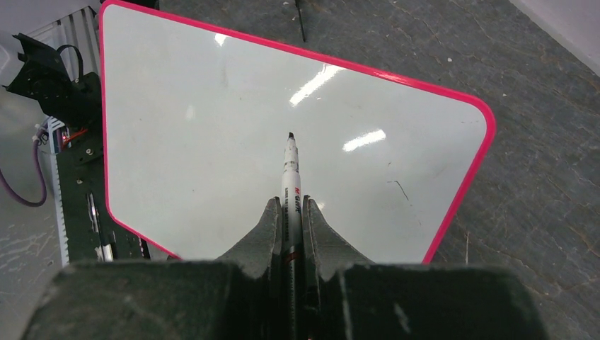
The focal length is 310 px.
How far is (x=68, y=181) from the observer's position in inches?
20.31

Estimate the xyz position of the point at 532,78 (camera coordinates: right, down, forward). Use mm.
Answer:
(349, -137, 453)

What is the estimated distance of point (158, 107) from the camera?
0.348 meters

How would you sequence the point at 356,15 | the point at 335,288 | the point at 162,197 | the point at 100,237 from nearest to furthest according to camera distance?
the point at 335,288 → the point at 162,197 → the point at 100,237 → the point at 356,15

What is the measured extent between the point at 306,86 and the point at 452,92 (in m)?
0.115

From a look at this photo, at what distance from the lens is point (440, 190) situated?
9.59 inches

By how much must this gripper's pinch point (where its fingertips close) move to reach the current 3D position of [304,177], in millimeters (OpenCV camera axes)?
(7, -11, 143)

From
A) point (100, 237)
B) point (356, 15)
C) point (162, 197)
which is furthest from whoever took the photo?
point (356, 15)

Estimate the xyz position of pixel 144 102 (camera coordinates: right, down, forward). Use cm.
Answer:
(-18.0, -8.0, 35.6)

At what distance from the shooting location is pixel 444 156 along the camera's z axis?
235 mm

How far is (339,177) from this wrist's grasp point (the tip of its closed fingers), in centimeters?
13.4

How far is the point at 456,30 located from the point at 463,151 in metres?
0.380

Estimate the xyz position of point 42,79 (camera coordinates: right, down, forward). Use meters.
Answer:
(-0.373, -0.133, 0.442)

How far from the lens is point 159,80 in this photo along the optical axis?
33.6 centimetres

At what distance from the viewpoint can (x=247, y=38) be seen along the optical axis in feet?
0.910

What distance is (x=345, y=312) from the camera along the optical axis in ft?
0.101

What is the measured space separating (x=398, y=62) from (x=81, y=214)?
57.1cm

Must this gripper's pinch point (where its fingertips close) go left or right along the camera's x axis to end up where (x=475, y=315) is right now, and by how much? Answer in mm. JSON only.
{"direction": "right", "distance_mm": 19}

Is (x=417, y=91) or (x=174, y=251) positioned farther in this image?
(x=174, y=251)

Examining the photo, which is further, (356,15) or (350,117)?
(356,15)

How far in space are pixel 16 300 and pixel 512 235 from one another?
0.700 m

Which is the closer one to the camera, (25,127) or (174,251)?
(174,251)

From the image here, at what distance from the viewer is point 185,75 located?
1.047 ft

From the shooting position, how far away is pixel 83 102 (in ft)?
1.694

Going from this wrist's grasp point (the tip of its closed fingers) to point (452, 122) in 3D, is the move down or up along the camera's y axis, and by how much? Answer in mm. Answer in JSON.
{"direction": "up", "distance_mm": 53}

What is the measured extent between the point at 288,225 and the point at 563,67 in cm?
55.7

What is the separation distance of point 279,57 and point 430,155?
0.152 metres
